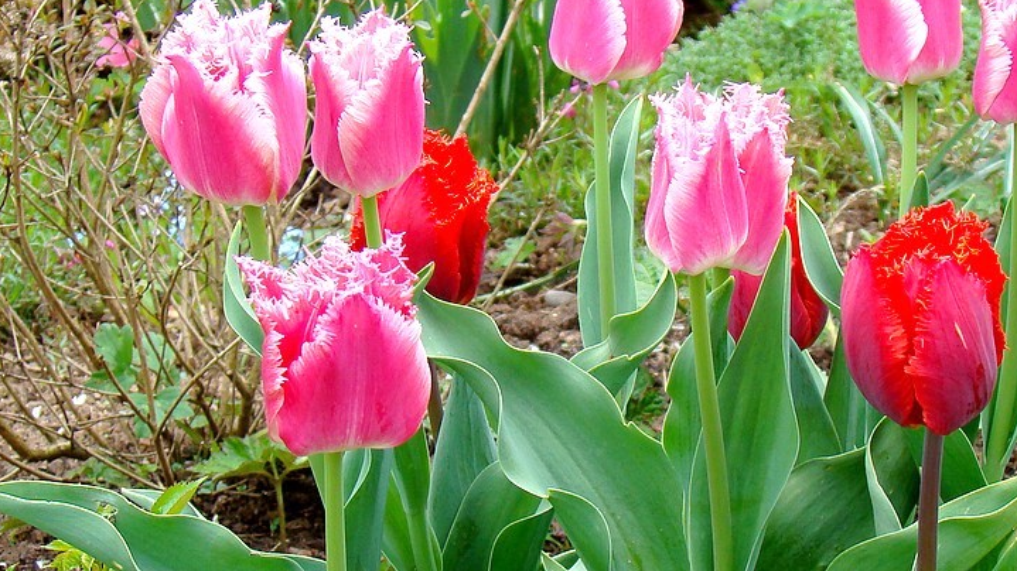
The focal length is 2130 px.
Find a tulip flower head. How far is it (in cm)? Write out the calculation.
Position in the image: (927, 318)
Opposite edges: (922, 424), (930, 209)
Span in pixels = √((930 - 922)² + (424 - 209)²) = 215 px
Real span ≈ 6.9 cm
Distance from the camera = focal length × real span / span in pixels = 2130 × 6.9 / 215 = 68.4 cm
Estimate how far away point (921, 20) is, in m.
0.80
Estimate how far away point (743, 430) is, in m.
0.79
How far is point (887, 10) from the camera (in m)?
0.80
